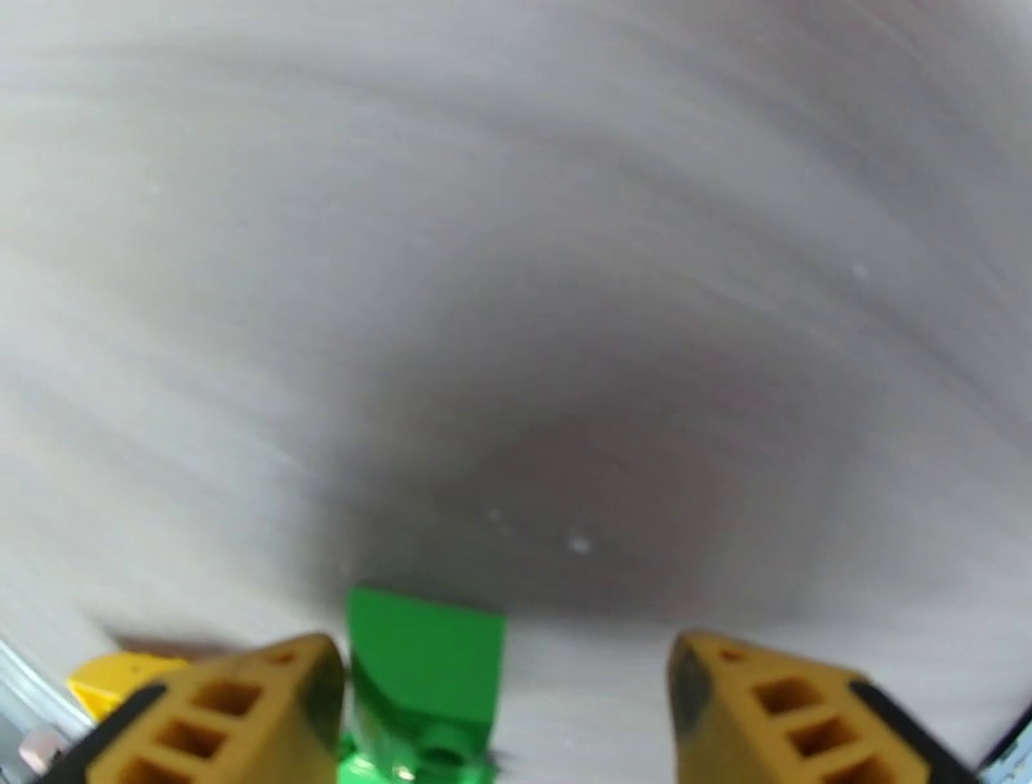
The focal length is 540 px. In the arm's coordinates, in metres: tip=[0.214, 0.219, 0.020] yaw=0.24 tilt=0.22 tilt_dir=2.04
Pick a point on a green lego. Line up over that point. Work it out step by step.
Green lego: pixel (426, 696)
Where the gripper would land: (525, 625)
Offset right in the image ≈ -0.015 m
Offset up in the image ≈ 0.005 m (measured parallel to the ground, though from here the point appears below the landing spot)
Image right, in the arm's axes = (cos(yaw), sin(yaw)) = (cos(0.24), sin(0.24)) = (0.971, 0.238)
Image up, in the arm's axes = (-sin(yaw), cos(yaw)) = (-0.238, 0.971)
Move = offset right × image right + offset up × image up = -0.015 × (0.971, 0.238) + 0.005 × (-0.238, 0.971) = (-0.016, 0.001) m
Target = tip + move = (0.214, 0.219) + (-0.016, 0.001) = (0.198, 0.220) m
Distance to move = √((-0.016)² + 0.001²) = 0.016 m
Lined up before the move (within 0.02 m)? 0.016 < 0.02, so yes
